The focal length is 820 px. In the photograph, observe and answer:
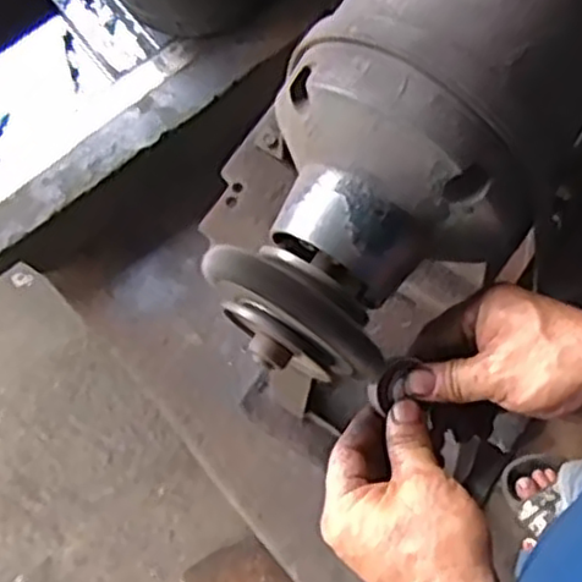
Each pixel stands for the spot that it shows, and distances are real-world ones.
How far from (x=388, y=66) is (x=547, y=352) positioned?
0.17 metres

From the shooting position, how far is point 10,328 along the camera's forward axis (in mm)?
2280

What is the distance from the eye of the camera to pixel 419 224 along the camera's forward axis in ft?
1.45

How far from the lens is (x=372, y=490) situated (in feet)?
1.42

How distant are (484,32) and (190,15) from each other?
1.04 metres

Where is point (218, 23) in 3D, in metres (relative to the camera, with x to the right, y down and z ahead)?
(-0.113, -0.436, 1.403)

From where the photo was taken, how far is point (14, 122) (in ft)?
5.25

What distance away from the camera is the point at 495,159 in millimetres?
416

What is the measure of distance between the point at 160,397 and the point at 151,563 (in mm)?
772

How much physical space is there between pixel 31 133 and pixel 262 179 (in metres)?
1.03

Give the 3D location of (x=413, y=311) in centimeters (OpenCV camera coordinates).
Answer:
(9.6, 1.7, 61.9)

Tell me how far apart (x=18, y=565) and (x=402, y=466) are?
6.191ft

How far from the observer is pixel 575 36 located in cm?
44.2

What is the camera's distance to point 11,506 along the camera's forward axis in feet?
7.03

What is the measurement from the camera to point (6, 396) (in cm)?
226.9

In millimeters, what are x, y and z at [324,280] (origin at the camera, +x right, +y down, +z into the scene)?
(19, -5, 436)

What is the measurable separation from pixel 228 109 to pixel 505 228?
3.364 feet

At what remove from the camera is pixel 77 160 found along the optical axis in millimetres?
1381
